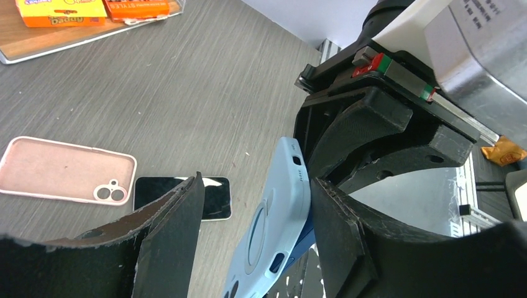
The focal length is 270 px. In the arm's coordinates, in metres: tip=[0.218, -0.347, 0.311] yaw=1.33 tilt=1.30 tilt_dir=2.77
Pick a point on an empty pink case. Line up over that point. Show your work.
Empty pink case: at (65, 171)
Spot straight below the gripper: (178, 233)
Gap right in the picture ~ -0.159 m
Gap up in the picture ~ 0.075 m
Picture right, in the arm's axes = (cos(yaw), sin(yaw)) = (cos(1.33), sin(1.33)) = (0.238, 0.971)
Picture up, in the arm's axes = (-sin(yaw), cos(yaw)) = (-0.971, 0.238)
Move = gap right * picture right + gap up * picture up = -0.159 * (0.238, 0.971) + 0.075 * (-0.971, 0.238) = (-0.111, -0.137) m
Target = tip + move = (0.218, -0.347) + (-0.111, -0.137) = (0.107, -0.484) m
Distance to move = sqrt((-0.111)**2 + (-0.137)**2) = 0.176 m
Lined up before the move (within 0.02 m)? 0.176 >= 0.02, so no
